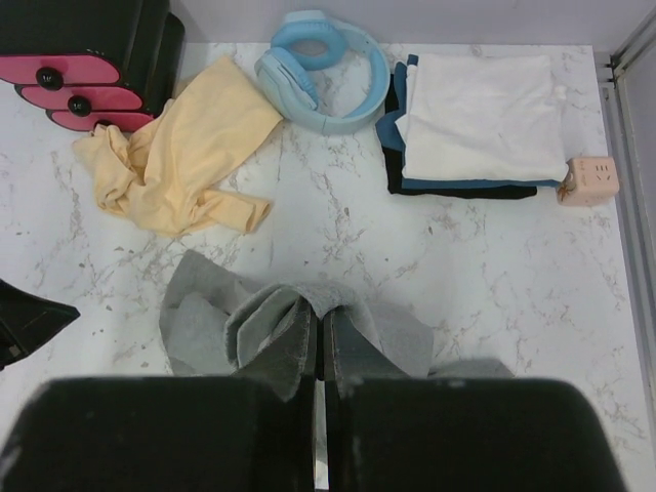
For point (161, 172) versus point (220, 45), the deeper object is point (220, 45).
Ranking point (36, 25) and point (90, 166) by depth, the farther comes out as point (90, 166).
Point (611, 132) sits 25.7 in from the camera.
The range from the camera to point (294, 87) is 22.9 in.
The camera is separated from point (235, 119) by 24.6 in.
